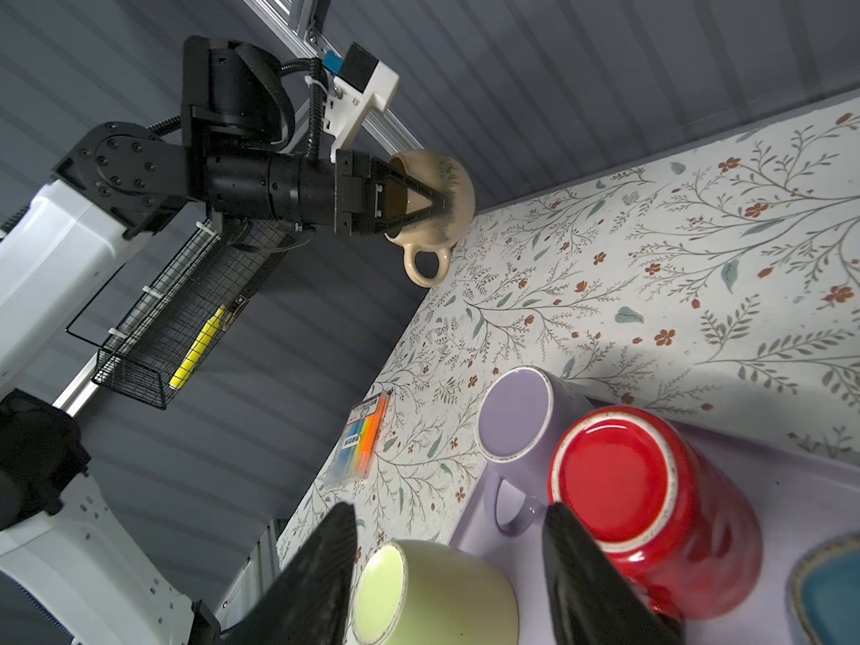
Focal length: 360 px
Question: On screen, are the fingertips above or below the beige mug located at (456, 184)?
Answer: In the photo, the fingertips are below the beige mug located at (456, 184).

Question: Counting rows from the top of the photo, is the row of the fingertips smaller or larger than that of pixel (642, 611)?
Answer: The row number is smaller for the fingertips.

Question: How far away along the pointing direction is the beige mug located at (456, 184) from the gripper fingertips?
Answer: It's 320 mm.

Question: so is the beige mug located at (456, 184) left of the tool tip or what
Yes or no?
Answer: No.

